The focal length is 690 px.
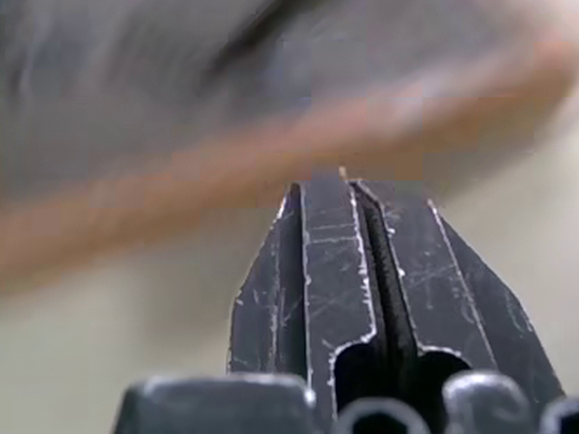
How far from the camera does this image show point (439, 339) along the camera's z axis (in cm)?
6.4

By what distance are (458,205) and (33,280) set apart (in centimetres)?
11.1

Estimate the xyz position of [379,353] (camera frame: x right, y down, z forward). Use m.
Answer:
(0.009, 0.013, 0.065)

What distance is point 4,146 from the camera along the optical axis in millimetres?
170

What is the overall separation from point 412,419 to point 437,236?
0.026m

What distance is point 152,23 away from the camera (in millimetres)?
161

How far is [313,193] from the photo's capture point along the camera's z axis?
8.4 cm

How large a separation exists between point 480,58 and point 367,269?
0.370 feet

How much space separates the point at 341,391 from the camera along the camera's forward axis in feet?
0.206

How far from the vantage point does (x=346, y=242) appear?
0.247 ft

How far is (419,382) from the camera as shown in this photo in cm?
6.5

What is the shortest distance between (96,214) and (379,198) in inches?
3.46

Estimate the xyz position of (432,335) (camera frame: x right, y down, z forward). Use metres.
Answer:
(0.013, 0.011, 0.064)

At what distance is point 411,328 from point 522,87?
4.75 inches

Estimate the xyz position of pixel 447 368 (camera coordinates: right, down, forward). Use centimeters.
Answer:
(1.5, 1.4, 6.4)

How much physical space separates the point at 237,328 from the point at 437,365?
20 mm

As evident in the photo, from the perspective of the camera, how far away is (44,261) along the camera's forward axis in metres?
0.154

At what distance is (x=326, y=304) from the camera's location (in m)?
0.067

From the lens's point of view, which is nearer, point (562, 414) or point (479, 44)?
point (562, 414)
